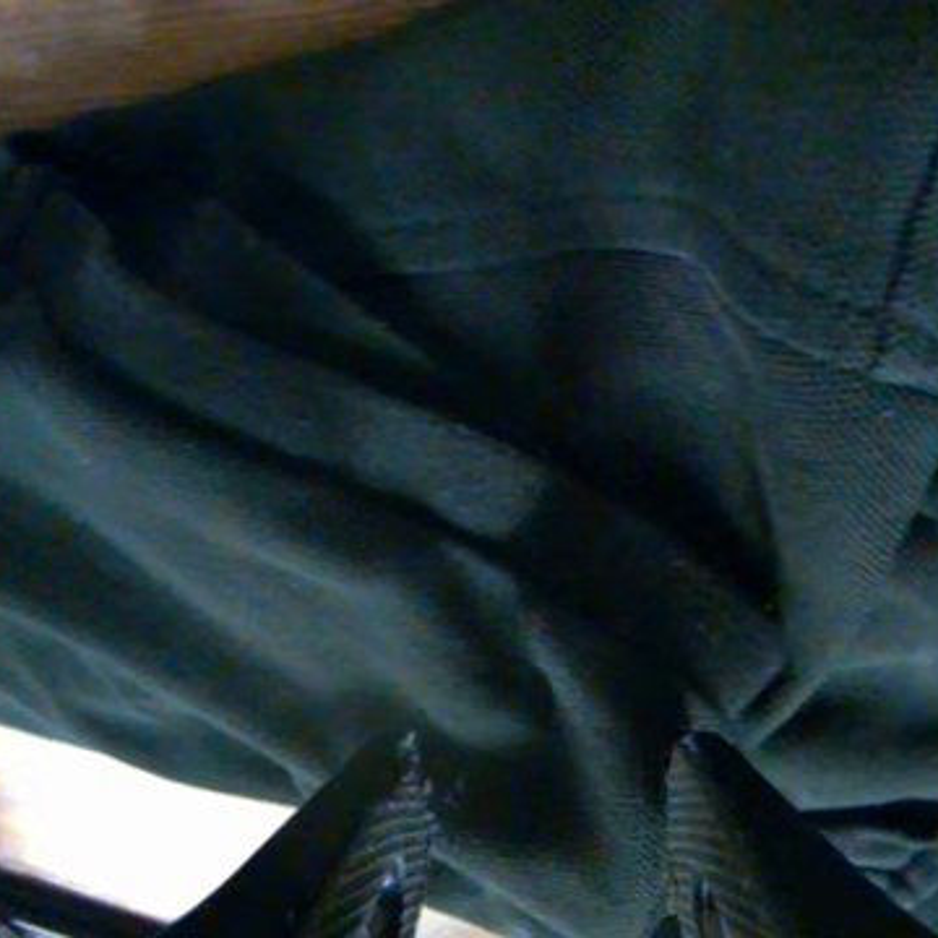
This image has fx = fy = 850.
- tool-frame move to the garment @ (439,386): left: 1.6 centimeters, up: 2.9 centimeters, forward: 4.8 centimeters
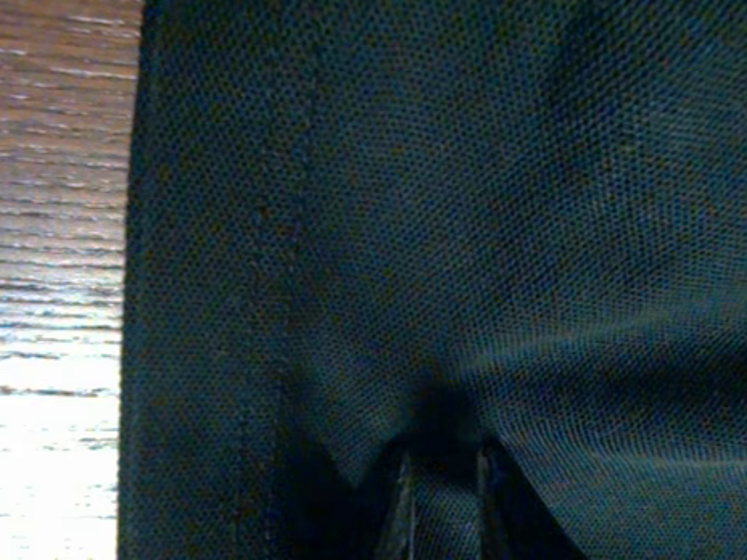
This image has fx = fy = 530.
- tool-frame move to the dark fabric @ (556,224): right: 1.7 centimeters, up: 4.6 centimeters, forward: 0.3 centimeters
